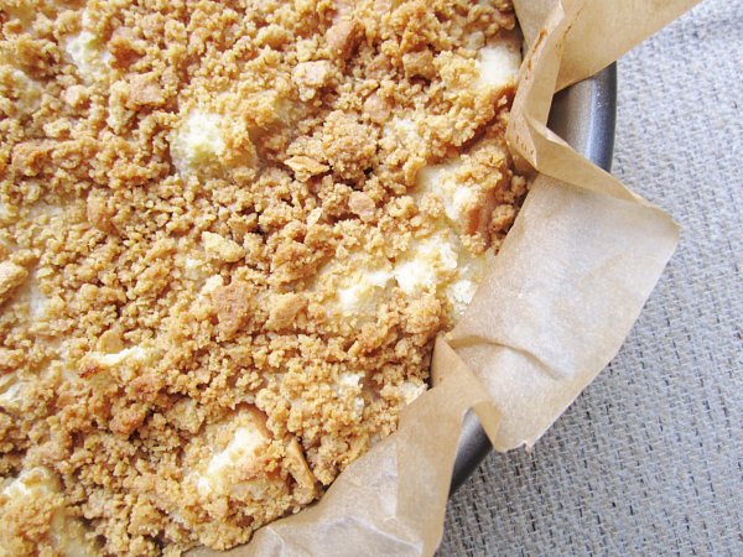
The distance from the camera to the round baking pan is 247 mm.
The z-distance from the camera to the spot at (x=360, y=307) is 259 mm.
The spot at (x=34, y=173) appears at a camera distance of 263 mm.
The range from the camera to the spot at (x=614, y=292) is 244 mm.
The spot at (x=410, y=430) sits 248 mm from the camera.
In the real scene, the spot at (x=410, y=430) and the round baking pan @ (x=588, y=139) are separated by 73 mm, point to point.
